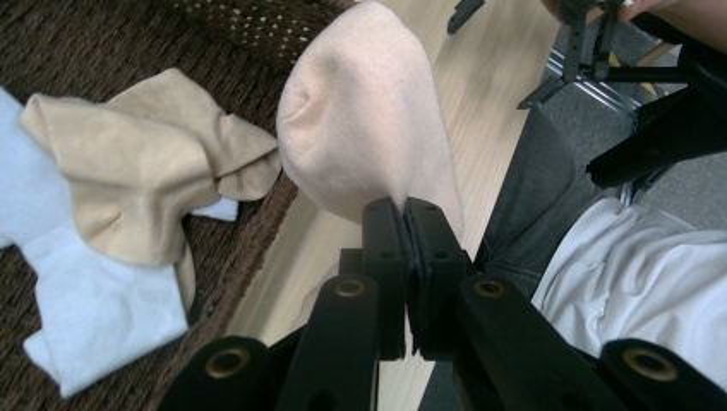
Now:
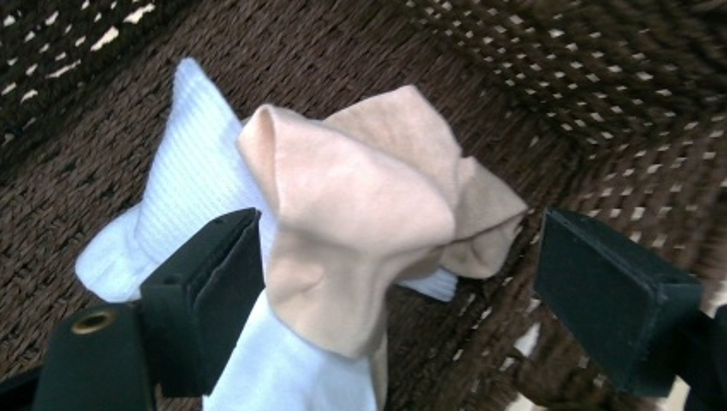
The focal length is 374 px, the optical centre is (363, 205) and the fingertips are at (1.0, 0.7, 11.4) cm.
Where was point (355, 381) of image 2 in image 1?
[163, 283]
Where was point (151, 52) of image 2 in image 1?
out of view
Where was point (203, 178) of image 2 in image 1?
[5, 156]
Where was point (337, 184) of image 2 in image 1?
[106, 143]
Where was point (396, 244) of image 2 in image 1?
[163, 179]
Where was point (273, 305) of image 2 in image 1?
[86, 240]
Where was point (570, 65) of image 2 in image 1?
[283, 40]
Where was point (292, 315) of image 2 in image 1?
[103, 244]
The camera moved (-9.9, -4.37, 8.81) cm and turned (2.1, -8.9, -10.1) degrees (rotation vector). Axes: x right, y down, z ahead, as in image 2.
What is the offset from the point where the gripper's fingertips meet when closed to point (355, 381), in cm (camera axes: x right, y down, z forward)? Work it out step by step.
In image 1: (163, 283)
Lens distortion: small
Without the rotation = (163, 283) rotated by (-2.1, 8.9, 10.1) degrees = (220, 262)
Parallax in x = 220 - 355 = -135 px
Pixels from centre = 220 - 363 = -143 px
Depth = (focal length * move right - pixels from centre * move ahead) / parallax = (374 * (-9.9) - (-143) * 8.81) / (-135) = (-3702.6 - (-1259.83)) / (-135) = -2442.77 / (-135) = 18.1 cm
Right of the camera = (x - centre x) * depth / focal length = (355 - 363) * 18.1 / 374 = -0.4 cm
Down from the camera = (y - centre y) * depth / focal length = (381 - 205) * 18.1 / 374 = 8.5 cm
From the fingertips = (right, down, depth) - fingertips = (-0.4, 8.5, 18.1) - (1.0, 0.7, 11.4) = (-1.4, 7.8, 6.7) cm
Would the fingertips close on that exact spot? no
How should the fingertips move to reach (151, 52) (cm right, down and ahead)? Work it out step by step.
In image 1: out of view, so can't triangulate
Estimated depth ≈ 20.2 cm
Right of the camera ≈ -11.6 cm
Down from the camera ≈ -8.4 cm
From the fingertips = (right, down, depth) - fingertips = (-11.6, -8.4, 20.2) - (1.0, 0.7, 11.4) = (-12.6, -9.1, 8.8) cm
Would the fingertips close on that exact spot? no
